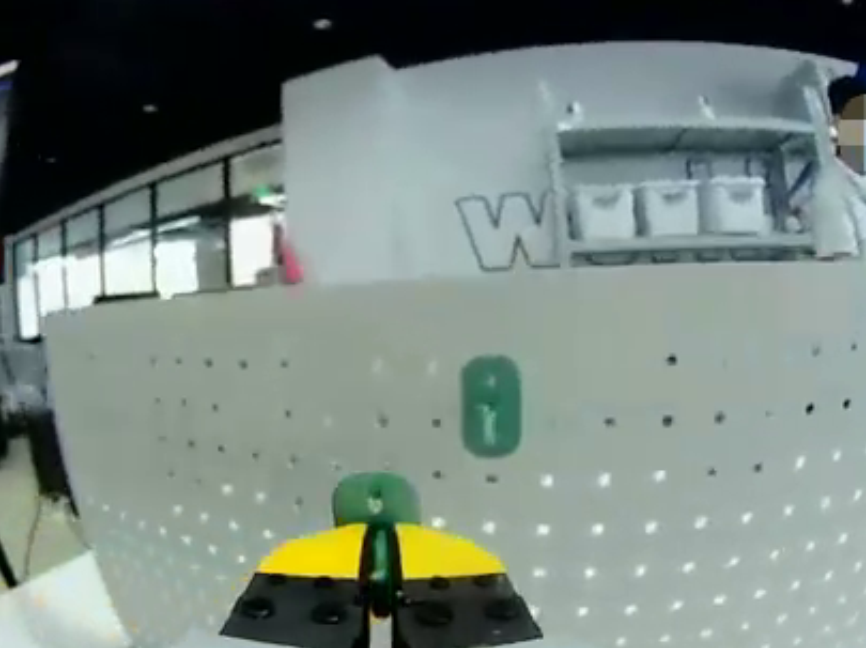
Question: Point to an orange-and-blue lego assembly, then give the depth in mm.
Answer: can't see any orange-and-blue lego assembly

Question: Point to a green hook assembly.
Answer: 375,503

